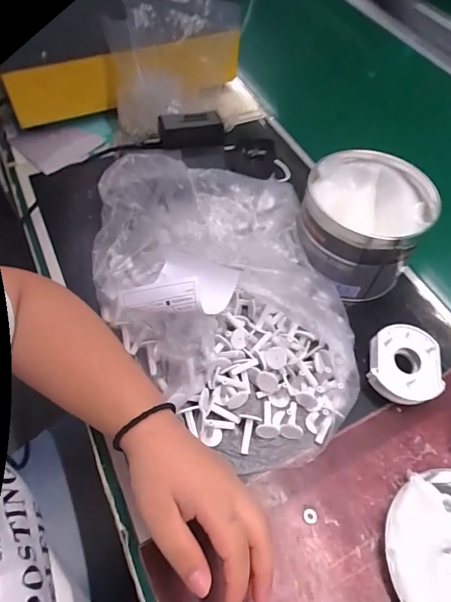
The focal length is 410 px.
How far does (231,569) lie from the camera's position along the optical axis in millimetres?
255

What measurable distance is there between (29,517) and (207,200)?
0.33 meters

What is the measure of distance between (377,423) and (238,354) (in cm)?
14.2

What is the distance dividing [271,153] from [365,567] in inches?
19.04

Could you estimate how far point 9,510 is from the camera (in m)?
0.30

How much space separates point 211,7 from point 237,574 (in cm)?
60.9

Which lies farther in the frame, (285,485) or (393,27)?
(393,27)

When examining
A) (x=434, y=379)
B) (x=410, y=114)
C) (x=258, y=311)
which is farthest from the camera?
(x=410, y=114)

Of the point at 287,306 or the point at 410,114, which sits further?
the point at 410,114

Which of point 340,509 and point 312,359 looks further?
point 312,359

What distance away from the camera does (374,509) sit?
0.34 metres

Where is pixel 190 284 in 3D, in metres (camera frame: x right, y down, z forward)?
(-0.029, -0.014, 0.344)

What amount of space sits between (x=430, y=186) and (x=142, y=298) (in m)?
0.31

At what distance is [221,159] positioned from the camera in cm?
54.7

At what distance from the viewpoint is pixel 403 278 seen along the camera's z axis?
0.47m

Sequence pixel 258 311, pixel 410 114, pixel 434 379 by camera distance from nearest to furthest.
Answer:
pixel 434 379
pixel 258 311
pixel 410 114

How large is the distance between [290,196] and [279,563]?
14.52 inches

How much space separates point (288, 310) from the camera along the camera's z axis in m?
0.38

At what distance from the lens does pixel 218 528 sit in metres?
0.26

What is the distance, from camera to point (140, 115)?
0.62 m

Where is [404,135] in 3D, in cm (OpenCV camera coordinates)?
(48.9, -45.4, 112.4)

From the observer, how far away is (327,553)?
31.7 centimetres

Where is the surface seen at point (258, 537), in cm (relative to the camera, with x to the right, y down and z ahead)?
(2.2, 15.5, 27.0)
